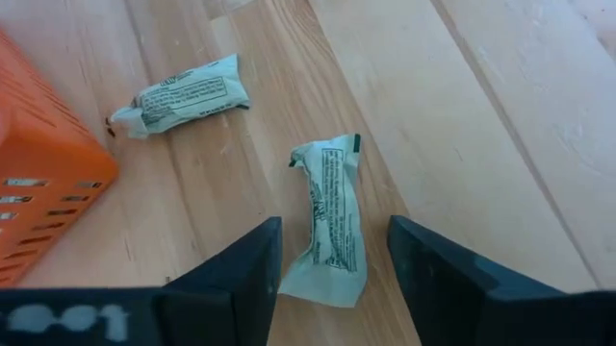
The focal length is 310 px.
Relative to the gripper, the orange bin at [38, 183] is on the left.
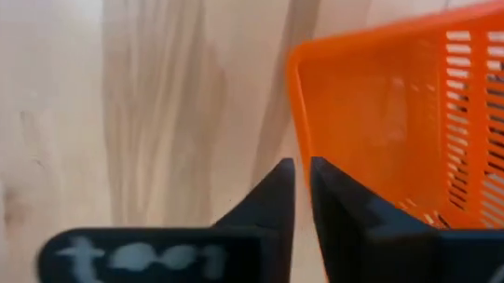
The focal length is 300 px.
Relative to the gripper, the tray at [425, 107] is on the right.
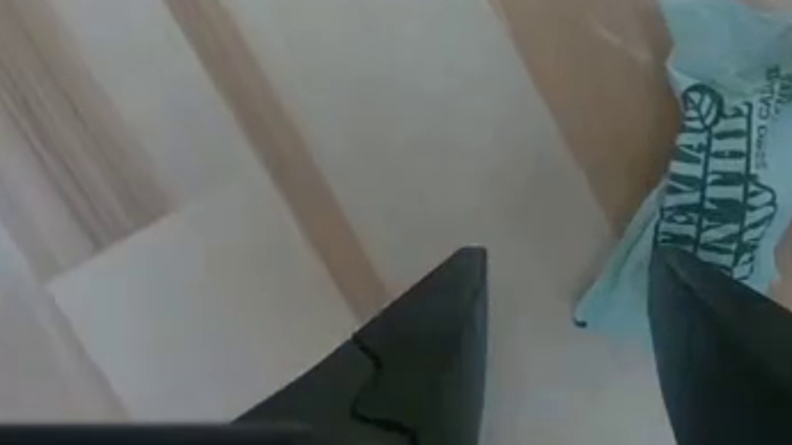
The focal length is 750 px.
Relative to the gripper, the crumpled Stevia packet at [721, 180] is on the right.
